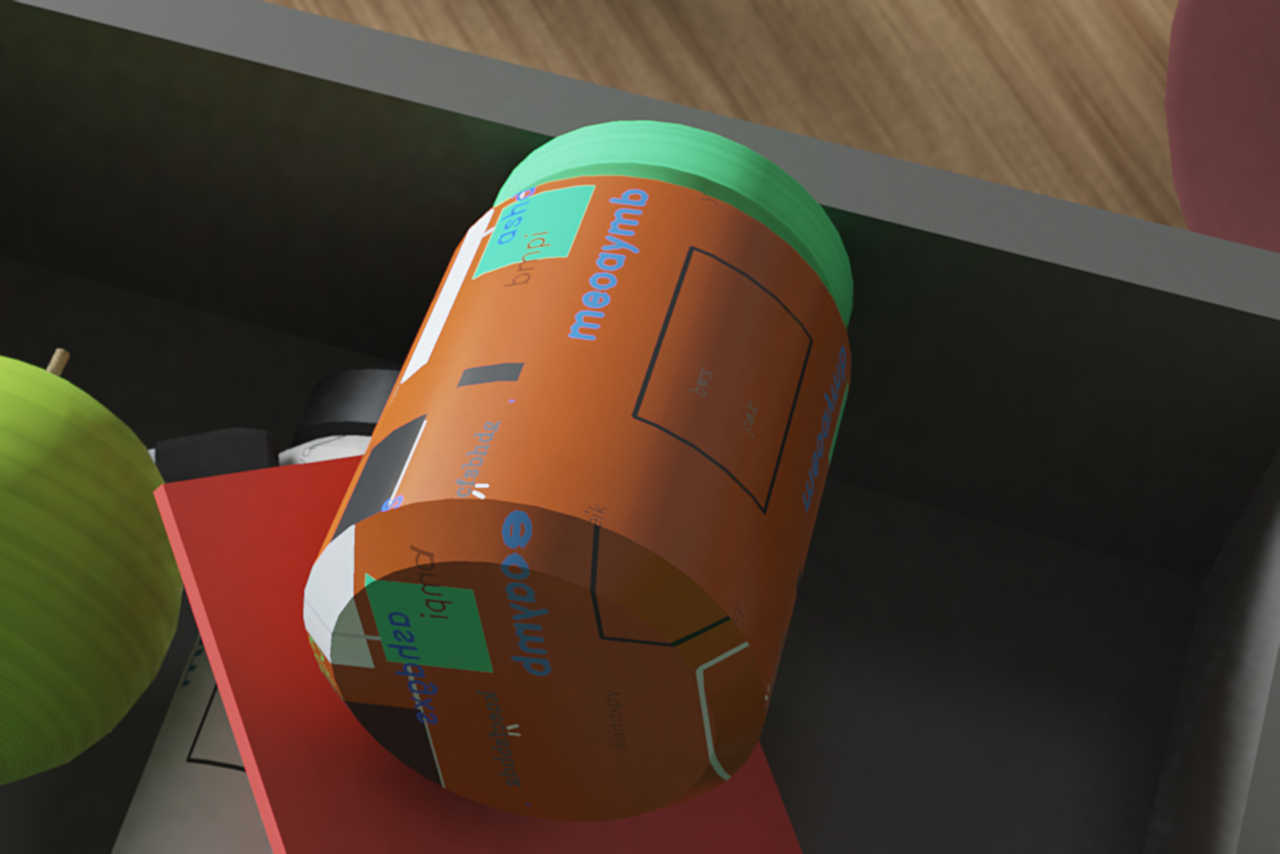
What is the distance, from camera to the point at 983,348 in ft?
1.38

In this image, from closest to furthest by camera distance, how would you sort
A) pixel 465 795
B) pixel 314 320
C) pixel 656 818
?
pixel 465 795 < pixel 656 818 < pixel 314 320

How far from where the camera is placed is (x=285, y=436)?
0.50 meters

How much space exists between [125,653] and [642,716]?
9.8 cm

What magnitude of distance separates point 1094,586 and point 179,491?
0.21 metres

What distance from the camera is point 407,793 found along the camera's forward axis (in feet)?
1.20

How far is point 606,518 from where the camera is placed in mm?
316

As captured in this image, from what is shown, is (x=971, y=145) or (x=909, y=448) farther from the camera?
(x=971, y=145)

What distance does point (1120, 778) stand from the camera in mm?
469

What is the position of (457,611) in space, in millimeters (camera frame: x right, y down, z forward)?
(-25, 26, 325)

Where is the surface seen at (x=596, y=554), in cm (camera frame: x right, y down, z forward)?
(-0.6, 1.7, 31.5)

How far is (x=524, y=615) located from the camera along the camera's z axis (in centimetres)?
32.2

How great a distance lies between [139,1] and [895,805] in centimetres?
21.3

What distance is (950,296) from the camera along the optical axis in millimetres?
406

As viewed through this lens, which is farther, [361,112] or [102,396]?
[102,396]

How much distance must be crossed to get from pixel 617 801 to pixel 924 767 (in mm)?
138

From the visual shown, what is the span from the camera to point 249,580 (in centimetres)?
36.5
